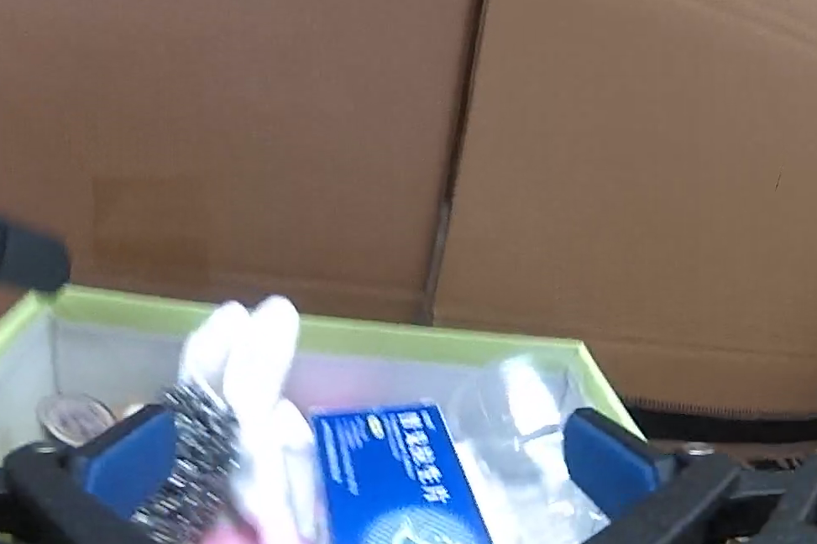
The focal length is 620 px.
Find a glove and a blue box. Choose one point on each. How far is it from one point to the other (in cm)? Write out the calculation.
Glove: at (254, 363), depth ≈ 27.5 cm
Blue box: at (401, 483), depth ≈ 22.8 cm
Difference across the image ≈ 7.5 cm
Depth difference = 27.5 - 22.8 = 4.7 cm
Straight-line distance = √(difference across the image² + depth difference²) = √(7.5² + 4.7²) = 8.9 cm
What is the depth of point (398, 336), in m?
0.30
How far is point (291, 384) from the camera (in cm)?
31.0
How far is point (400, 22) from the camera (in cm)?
31.6
